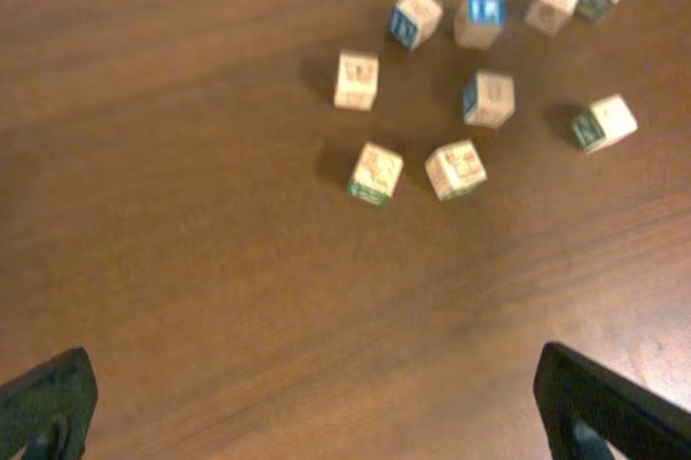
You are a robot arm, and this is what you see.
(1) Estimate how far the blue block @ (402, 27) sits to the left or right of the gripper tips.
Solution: 71 millimeters to the right.
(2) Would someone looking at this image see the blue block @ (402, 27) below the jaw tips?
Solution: No.
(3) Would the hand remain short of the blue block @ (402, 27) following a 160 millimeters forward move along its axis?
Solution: Yes.
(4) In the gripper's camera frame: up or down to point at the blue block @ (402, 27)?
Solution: Up.
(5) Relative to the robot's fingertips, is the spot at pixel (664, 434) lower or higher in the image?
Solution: Lower.
